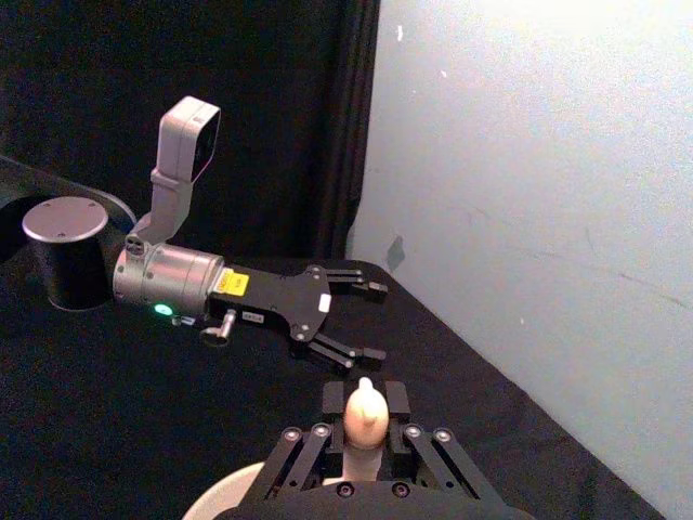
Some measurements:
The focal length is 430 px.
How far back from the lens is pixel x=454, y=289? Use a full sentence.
The picture puts pixel x=454, y=289 at a depth of 25.9 inches.
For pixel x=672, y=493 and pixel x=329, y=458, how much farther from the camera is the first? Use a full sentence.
With pixel x=329, y=458 set to zero depth, pixel x=672, y=493 sits at 9.2 inches.
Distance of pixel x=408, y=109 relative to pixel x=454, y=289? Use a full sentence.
The actual distance between pixel x=454, y=289 and pixel x=408, y=109 is close to 13.8 inches.
